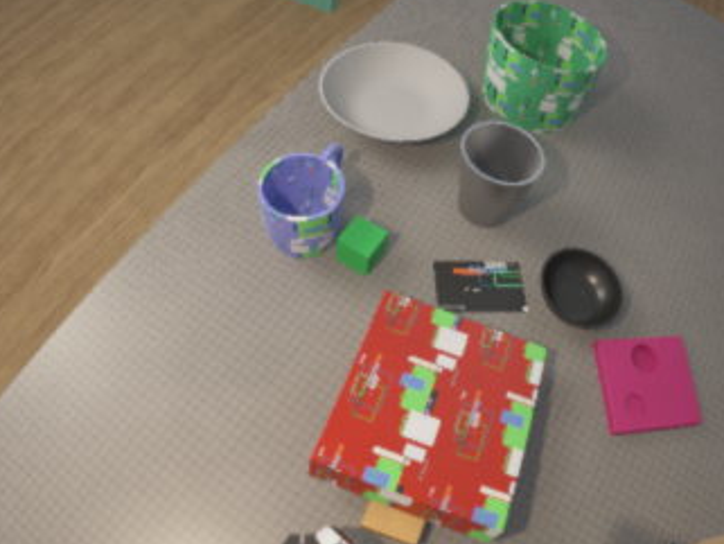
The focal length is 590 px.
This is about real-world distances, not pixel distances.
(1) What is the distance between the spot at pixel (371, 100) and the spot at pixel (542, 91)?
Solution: 0.193 m.
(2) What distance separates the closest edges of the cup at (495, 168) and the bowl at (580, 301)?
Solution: 0.057 m.
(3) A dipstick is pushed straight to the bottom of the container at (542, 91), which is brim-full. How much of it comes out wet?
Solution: 0.096 m.
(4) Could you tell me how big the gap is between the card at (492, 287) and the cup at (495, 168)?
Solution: 0.038 m.
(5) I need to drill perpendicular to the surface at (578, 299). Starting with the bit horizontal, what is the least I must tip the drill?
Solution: 90°.
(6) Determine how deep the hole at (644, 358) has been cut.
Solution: 0.010 m.
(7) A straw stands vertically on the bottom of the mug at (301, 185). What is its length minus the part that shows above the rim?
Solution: 0.067 m.
